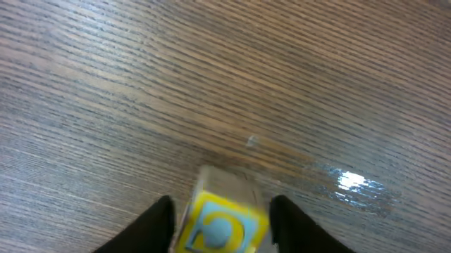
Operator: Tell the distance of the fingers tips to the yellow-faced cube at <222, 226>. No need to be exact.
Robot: Something like 9 mm.
